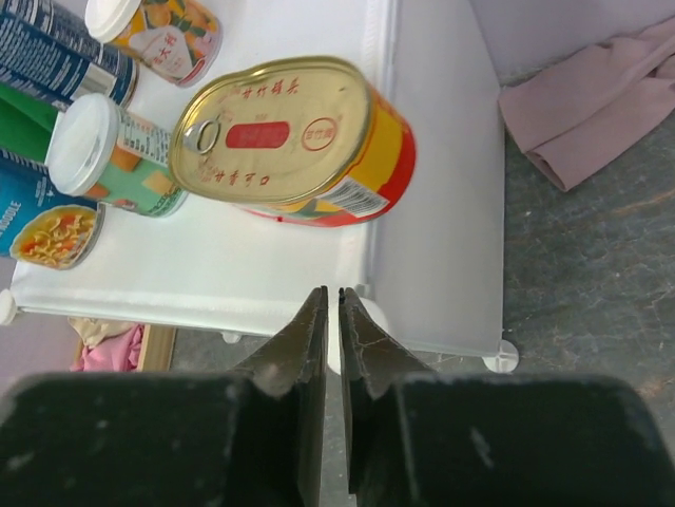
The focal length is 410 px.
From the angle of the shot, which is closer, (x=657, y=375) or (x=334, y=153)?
(x=334, y=153)

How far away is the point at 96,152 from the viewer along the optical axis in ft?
0.812

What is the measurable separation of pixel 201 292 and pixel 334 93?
0.150 meters

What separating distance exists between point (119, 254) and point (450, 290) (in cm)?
26.0

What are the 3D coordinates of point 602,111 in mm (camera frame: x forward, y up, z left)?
(417, 146, -272)

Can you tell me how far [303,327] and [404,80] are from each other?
18.0 cm

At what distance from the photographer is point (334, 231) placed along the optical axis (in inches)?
8.19

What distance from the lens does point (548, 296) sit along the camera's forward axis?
0.428 meters

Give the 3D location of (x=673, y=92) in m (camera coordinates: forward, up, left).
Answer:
(0.395, 0.157, -0.325)

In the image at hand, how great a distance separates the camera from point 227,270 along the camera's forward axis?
0.817ft

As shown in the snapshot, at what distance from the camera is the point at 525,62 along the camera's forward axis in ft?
1.518

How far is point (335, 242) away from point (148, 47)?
0.704ft

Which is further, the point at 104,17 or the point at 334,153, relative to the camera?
the point at 104,17

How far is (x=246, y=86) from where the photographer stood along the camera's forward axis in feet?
0.709

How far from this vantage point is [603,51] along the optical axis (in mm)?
420

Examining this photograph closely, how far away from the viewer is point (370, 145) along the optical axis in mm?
160

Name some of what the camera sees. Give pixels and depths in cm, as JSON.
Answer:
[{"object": "oval tin", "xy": [290, 138], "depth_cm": 18.3}, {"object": "pinkish cloth", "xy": [591, 106], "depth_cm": 41.8}]

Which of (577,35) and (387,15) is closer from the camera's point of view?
(387,15)
